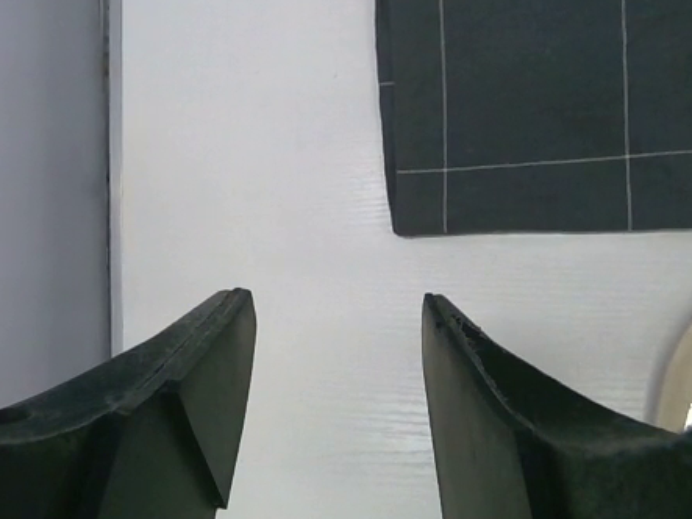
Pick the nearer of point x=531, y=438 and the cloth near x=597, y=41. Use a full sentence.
Checking point x=531, y=438 against the cloth near x=597, y=41, the one with less depth is point x=531, y=438.

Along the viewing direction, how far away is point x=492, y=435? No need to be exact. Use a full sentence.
Relative to the camera, point x=492, y=435 sits at a depth of 7 centimetres.

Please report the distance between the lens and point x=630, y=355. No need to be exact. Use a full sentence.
Looking through the camera, point x=630, y=355 is about 29 centimetres away.

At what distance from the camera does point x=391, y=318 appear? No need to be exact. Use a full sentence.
The camera is separated from point x=391, y=318 by 33 centimetres.

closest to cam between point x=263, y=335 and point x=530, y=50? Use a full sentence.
Of point x=263, y=335 and point x=530, y=50, the shallower in depth is point x=530, y=50.

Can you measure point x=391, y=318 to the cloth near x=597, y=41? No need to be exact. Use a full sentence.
Between point x=391, y=318 and the cloth near x=597, y=41, the distance is 17 centimetres.

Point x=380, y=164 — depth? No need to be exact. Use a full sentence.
By my estimate, point x=380, y=164 is 33 centimetres from the camera.

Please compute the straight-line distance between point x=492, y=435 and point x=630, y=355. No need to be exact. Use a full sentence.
The estimated distance from point x=630, y=355 to point x=492, y=435 is 26 centimetres.

